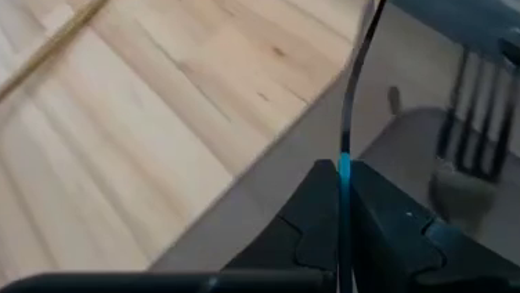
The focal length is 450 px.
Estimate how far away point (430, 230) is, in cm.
7.1
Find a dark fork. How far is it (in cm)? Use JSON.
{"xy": [463, 183], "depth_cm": 19.5}
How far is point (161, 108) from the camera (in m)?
0.258
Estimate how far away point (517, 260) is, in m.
0.175
